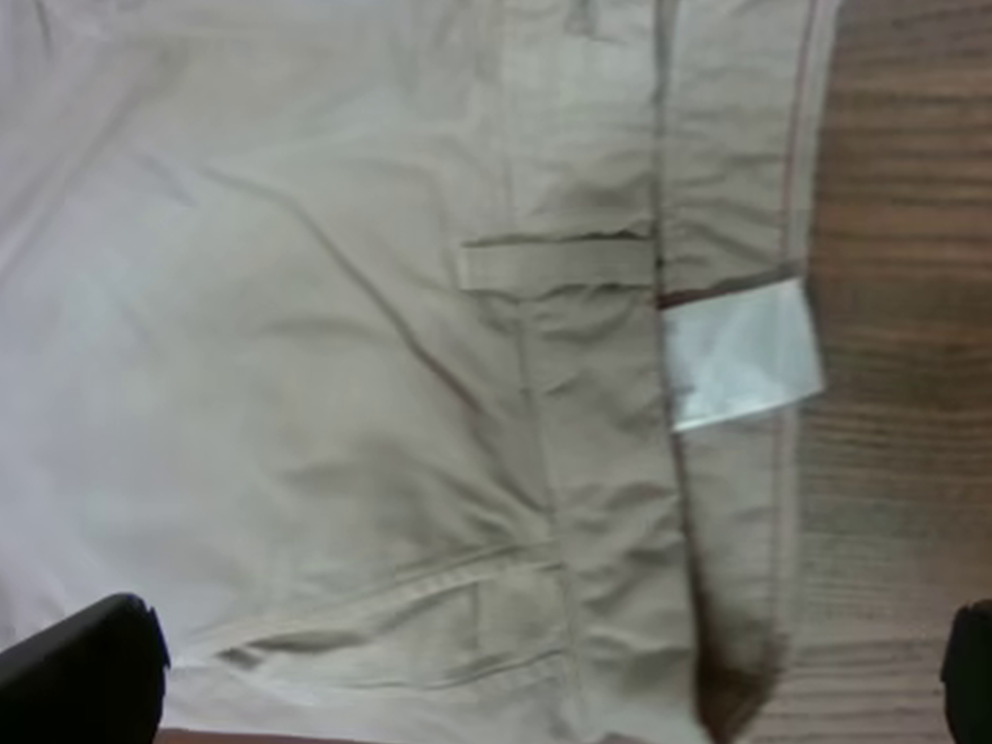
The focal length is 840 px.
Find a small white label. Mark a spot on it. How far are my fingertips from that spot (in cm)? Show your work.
Where the fingertips would meet: pixel (551, 645), depth ≈ 9.5 cm
Small white label: pixel (742, 350), depth ≈ 24.6 cm
Forward = object depth - fingertip depth = 24.6 - 9.5 = 15.1 cm
Right of the fingertips ≈ 5.6 cm
Down from the fingertips ≈ -3.1 cm
Straight-line distance = √(forward² + right² + down²) = √(15.1² + 5.6² + (-3.1)²) = 16.4 cm
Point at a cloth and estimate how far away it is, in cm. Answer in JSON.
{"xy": [254, 169], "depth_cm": 26.2}
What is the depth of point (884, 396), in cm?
24.0
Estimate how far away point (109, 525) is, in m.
0.317
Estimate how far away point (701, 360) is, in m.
0.249
